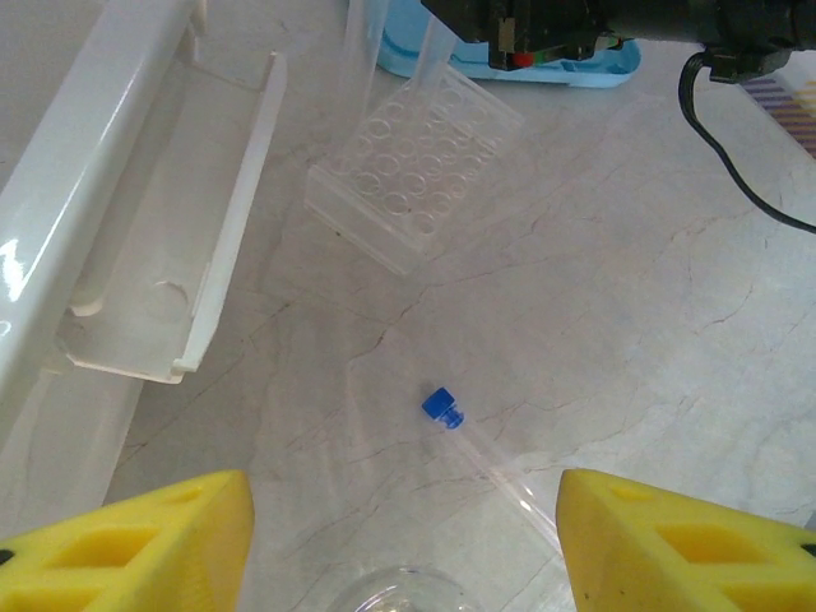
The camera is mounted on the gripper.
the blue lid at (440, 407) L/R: right
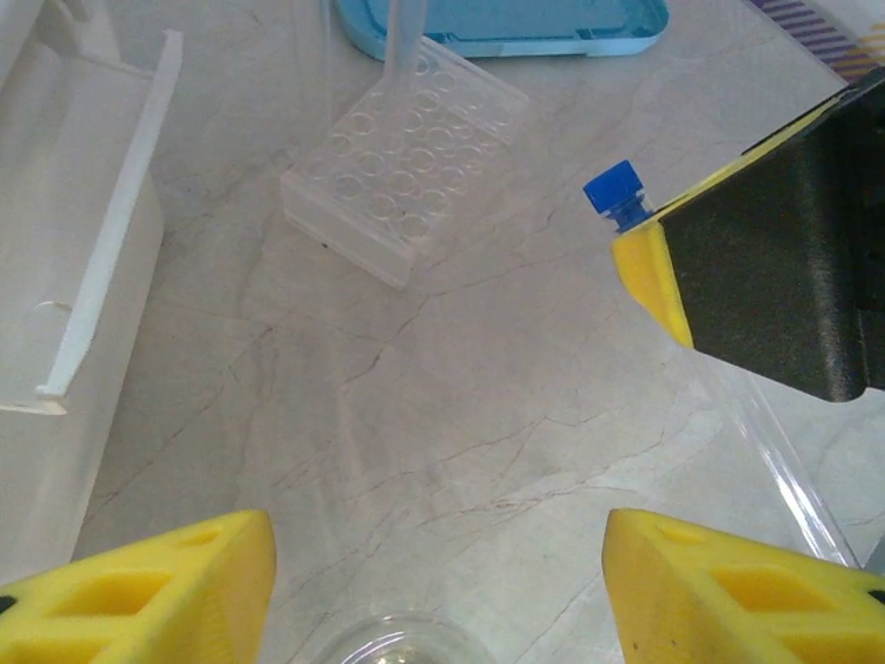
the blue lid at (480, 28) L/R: right
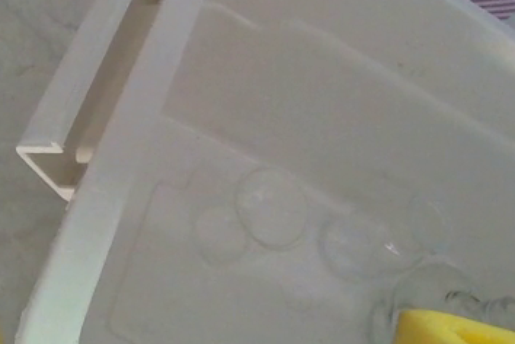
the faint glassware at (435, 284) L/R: right
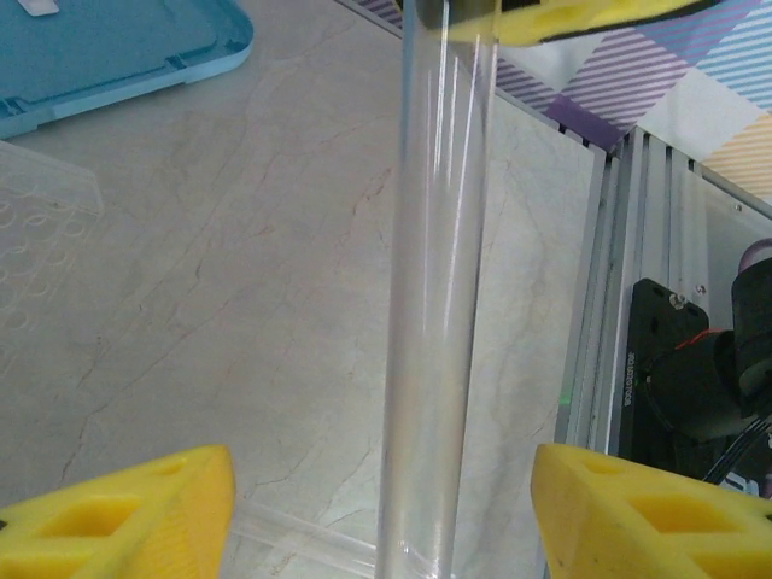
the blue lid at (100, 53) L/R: left
